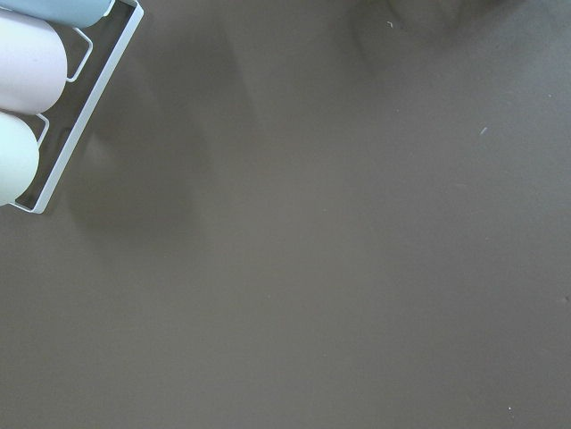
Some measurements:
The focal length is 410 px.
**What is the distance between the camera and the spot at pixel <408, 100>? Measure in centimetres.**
39.4cm

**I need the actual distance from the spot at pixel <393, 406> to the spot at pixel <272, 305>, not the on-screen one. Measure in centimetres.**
13.7cm

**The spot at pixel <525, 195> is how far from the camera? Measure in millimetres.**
381mm

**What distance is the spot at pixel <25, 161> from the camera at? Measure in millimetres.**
304mm

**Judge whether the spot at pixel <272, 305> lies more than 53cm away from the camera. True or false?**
False

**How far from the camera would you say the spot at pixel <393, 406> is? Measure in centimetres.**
36.5cm

